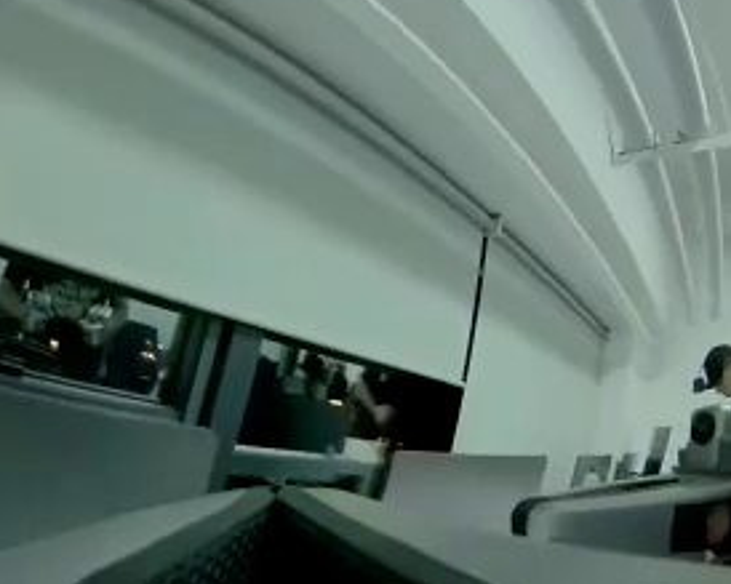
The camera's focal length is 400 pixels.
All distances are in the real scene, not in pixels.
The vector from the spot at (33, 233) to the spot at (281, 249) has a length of 49 cm.
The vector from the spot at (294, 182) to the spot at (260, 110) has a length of 18 cm.
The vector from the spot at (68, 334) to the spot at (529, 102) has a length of 135 cm.
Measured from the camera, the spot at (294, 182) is 88 cm away.
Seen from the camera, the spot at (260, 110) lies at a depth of 82 cm.
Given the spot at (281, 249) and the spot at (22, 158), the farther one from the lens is the spot at (281, 249).
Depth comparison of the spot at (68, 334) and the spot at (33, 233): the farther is the spot at (68, 334).
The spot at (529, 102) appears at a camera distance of 115 cm.
